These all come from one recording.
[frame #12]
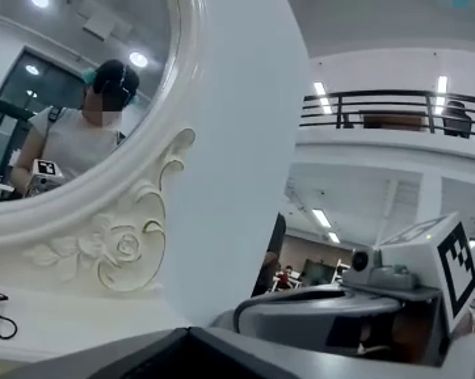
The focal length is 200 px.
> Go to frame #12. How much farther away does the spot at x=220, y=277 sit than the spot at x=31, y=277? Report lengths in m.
roughly 0.386 m
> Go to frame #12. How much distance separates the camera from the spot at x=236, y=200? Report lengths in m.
roughly 0.571 m
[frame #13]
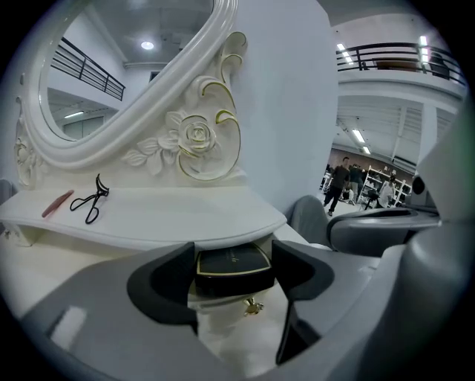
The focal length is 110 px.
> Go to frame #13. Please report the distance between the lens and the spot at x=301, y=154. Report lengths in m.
roughly 0.357 m
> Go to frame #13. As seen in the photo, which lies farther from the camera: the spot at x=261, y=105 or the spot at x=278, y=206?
the spot at x=278, y=206
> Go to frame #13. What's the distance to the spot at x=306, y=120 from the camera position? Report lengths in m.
roughly 0.314 m
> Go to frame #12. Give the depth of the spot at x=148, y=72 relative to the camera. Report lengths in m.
roughly 0.310 m
